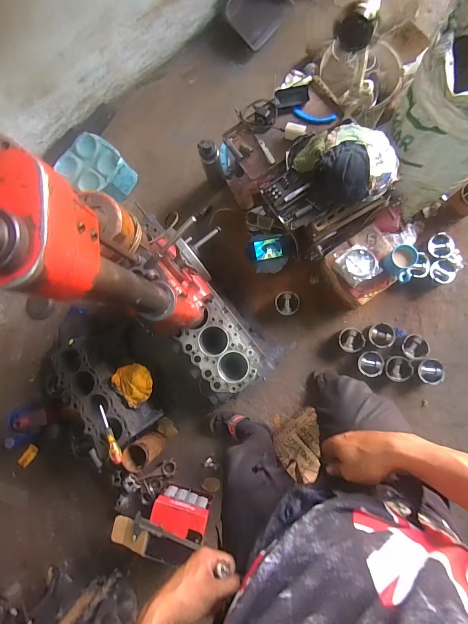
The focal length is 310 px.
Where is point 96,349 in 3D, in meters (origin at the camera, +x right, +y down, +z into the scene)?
(-0.539, 0.149, 1.221)

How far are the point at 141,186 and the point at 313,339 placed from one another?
102.0 centimetres

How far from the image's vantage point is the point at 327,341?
124.6cm

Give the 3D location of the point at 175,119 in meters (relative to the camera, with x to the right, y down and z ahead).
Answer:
(-0.271, -0.892, 1.441)

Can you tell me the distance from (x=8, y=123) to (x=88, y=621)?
184.2cm

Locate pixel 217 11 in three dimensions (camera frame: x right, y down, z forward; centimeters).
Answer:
(-7.2, -133.6, 138.4)

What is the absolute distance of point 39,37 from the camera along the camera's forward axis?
3.574 ft

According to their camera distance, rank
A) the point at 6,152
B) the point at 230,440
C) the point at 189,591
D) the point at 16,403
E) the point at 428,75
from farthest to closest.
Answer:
the point at 16,403 → the point at 230,440 → the point at 428,75 → the point at 189,591 → the point at 6,152

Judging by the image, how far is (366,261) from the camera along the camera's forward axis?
1044mm

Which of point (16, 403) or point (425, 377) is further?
point (16, 403)

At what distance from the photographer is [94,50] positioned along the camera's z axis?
1.25 metres

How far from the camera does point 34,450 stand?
4.502ft

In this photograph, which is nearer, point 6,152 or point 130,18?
point 6,152

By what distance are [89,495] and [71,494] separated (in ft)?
0.23

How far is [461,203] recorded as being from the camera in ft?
3.78

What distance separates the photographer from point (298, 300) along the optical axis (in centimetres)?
125.3

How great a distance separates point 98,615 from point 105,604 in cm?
4.3

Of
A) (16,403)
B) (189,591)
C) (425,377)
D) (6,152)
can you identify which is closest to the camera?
(6,152)

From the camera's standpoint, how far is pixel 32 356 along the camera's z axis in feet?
4.77

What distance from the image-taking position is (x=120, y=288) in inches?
18.14

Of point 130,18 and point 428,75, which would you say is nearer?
point 428,75

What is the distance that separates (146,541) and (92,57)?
1870 millimetres

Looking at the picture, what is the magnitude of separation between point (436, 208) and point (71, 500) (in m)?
1.95
